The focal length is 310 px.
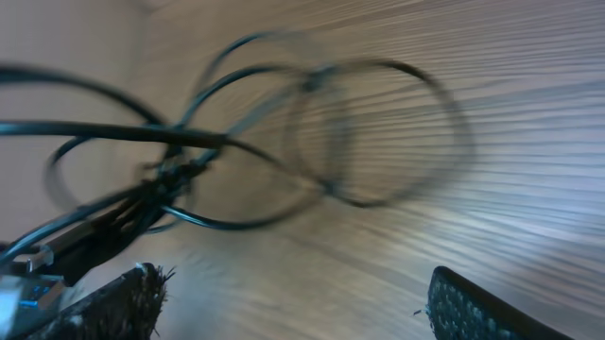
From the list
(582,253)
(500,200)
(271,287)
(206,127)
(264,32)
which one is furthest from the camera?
(206,127)

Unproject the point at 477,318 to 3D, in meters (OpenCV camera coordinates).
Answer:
(0.042, 0.036, 0.072)

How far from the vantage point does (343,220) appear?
346 mm

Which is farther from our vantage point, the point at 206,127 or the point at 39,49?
the point at 39,49

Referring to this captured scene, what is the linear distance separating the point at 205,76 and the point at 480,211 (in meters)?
0.53

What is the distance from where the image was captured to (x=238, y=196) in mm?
472

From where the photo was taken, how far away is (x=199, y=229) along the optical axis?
0.52 m

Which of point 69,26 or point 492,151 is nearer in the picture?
point 492,151

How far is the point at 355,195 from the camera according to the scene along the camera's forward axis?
0.34m

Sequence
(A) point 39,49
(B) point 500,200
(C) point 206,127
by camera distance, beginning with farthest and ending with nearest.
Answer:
(A) point 39,49 → (C) point 206,127 → (B) point 500,200

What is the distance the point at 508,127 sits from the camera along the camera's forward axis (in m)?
0.26

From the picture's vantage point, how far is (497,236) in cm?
25.0

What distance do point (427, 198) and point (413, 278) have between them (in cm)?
7.6

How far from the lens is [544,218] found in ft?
0.76

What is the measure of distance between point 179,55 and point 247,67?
27.7 cm

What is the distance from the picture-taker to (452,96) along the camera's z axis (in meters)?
0.29

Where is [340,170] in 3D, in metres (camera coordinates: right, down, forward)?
(0.048, 0.002, 0.360)

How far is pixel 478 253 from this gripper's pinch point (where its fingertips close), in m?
0.22

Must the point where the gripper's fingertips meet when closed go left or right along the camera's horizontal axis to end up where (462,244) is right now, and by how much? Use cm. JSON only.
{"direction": "right", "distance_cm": 14.2}

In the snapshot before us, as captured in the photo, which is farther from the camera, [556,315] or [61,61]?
[61,61]

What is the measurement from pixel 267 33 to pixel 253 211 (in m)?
0.29

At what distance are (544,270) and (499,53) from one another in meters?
0.19

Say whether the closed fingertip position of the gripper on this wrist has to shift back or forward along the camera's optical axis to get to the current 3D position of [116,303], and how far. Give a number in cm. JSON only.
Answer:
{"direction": "back", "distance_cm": 2.4}

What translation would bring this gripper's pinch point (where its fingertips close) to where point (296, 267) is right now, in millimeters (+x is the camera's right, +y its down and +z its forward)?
(-4, 87, 283)

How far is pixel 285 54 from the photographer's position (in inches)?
18.10

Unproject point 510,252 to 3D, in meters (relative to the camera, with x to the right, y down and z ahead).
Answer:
(0.168, 0.067, 0.242)
